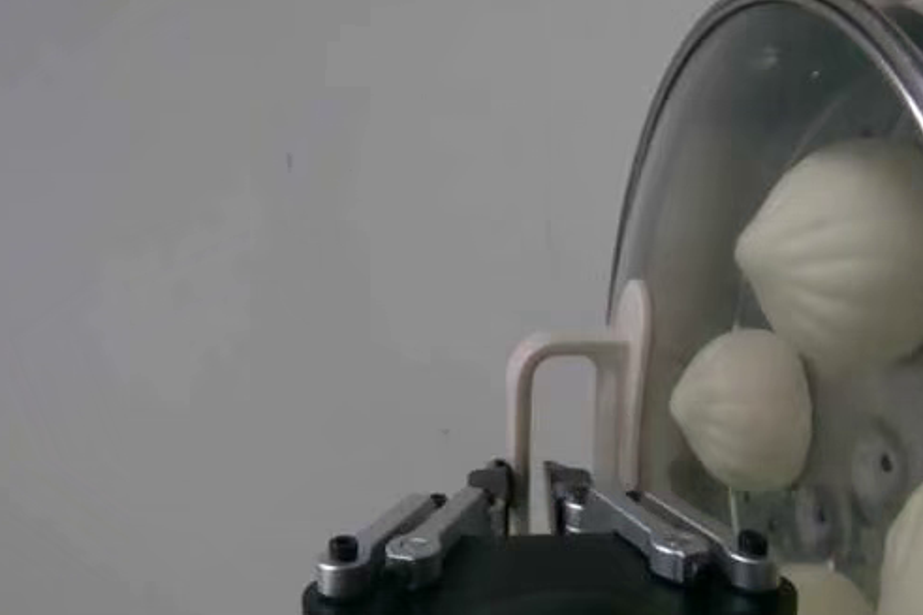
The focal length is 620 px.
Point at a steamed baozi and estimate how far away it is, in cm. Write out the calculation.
Location: (739, 397)
Endpoints: (709, 342), (790, 482)
Size in pixels = sqrt((790 - 709)^2 + (482 - 342)^2) = 162 px
Actual size: about 7.2 cm
Depth = focal length * actual size / size in pixels = 620 * 7.2 / 162 = 27.6 cm
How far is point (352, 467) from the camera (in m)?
0.538
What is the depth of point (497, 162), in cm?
51.4
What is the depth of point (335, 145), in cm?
50.9
